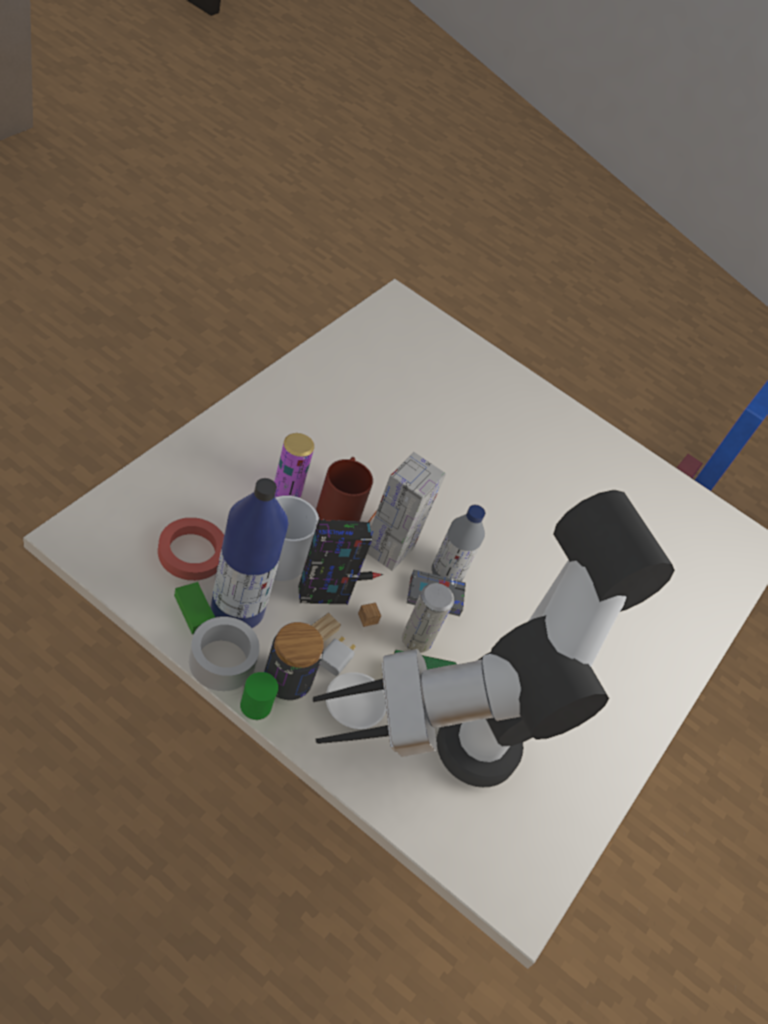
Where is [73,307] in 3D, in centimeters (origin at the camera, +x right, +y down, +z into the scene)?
(-92.8, -61.1, 313.5)

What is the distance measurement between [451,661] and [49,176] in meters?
2.567

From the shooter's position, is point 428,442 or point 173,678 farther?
point 173,678

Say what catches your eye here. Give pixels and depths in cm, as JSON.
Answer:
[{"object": "can", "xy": [293, 465], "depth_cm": 177.1}]

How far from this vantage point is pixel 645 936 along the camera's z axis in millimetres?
2332

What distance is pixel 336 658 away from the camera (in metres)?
1.654

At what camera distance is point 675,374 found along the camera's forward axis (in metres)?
3.615

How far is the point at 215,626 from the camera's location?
1609 mm

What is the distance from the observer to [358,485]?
1.842 meters

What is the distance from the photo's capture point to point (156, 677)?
244.5 cm

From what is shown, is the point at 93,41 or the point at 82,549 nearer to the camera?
the point at 82,549

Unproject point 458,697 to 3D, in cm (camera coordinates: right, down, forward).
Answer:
(8.7, 21.6, 122.2)

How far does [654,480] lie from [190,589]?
0.978 meters

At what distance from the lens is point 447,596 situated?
1.638 m

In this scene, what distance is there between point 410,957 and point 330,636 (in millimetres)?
885

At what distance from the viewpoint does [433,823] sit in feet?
5.059

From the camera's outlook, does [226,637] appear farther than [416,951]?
No

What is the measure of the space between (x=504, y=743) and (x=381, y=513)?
448 millimetres
